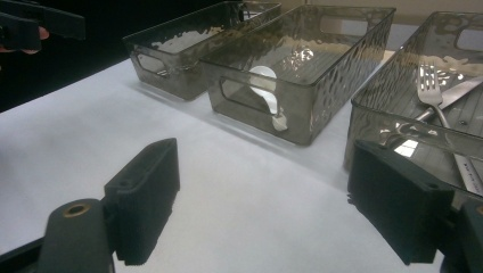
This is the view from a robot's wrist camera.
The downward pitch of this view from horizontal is 40°.
